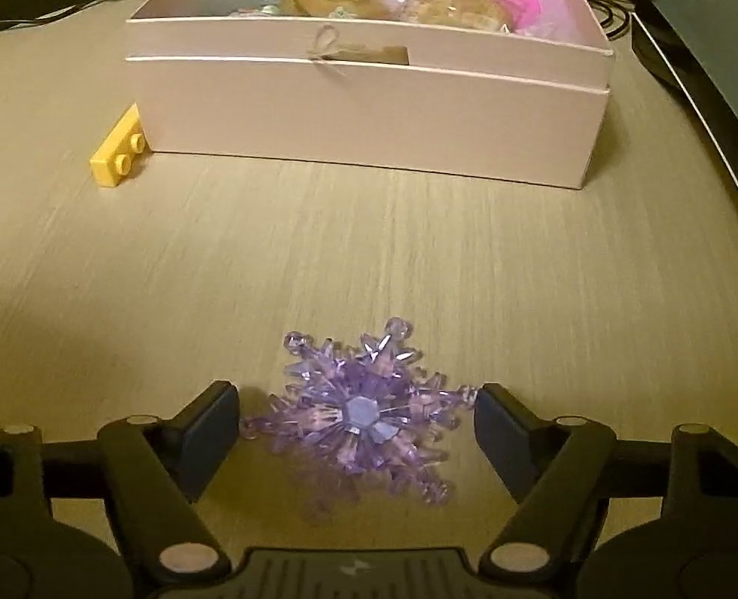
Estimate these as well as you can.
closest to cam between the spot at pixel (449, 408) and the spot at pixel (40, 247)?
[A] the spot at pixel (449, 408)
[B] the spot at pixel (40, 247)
A
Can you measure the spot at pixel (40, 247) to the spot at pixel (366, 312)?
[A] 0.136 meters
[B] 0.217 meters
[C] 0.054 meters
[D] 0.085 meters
A
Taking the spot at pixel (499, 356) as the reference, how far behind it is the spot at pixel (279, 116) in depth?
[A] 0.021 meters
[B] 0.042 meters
B
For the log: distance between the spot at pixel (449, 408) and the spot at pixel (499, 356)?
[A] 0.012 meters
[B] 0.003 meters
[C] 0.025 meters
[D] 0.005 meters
C
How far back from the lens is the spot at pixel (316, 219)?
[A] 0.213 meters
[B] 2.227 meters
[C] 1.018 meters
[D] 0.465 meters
A
